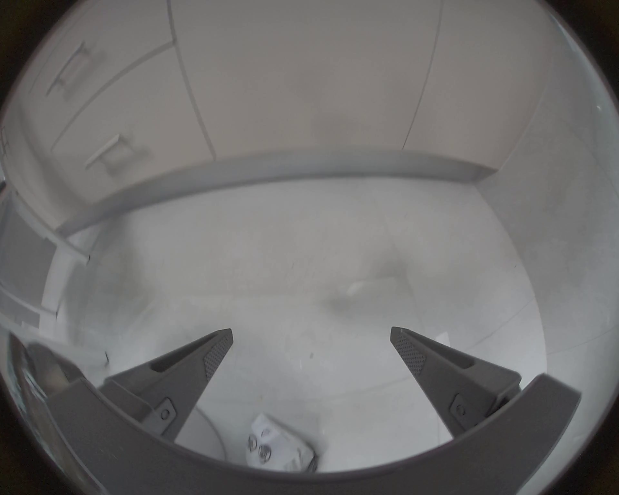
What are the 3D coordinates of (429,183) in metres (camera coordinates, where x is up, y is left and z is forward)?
(0.197, -0.363, 0.414)

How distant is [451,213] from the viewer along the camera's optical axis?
1.167 ft

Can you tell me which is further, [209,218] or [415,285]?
[209,218]

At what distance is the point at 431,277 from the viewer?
10.65 inches

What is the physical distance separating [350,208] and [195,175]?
399mm

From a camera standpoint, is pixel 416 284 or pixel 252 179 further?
pixel 252 179

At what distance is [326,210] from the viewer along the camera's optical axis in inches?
13.55

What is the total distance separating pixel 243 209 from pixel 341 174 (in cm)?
26.2

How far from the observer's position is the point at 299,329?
0.755 feet

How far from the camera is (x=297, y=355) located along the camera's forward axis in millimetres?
212

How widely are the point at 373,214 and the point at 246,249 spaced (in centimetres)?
26.9

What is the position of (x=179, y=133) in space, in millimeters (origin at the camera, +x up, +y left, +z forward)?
(204, 230, 208)

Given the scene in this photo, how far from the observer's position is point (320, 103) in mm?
214

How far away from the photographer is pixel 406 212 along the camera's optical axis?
0.349 meters

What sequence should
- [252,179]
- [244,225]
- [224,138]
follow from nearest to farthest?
[224,138], [244,225], [252,179]

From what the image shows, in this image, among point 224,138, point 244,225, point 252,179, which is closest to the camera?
point 224,138

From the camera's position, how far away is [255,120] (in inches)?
8.89

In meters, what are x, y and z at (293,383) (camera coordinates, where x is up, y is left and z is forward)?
(-0.189, 0.021, 0.191)

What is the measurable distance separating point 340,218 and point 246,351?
0.292 metres

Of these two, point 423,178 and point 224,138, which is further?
point 423,178

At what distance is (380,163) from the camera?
1.285 feet

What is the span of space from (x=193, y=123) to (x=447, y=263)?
21.62 inches

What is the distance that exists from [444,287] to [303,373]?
29.2 cm
